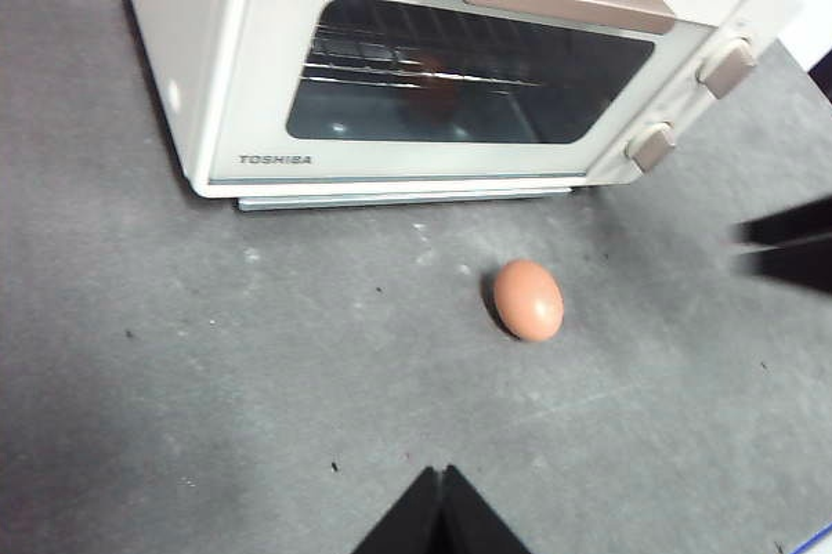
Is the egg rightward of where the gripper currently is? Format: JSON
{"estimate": true}
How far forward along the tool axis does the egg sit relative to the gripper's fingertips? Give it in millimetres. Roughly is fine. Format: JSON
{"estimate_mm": 292}
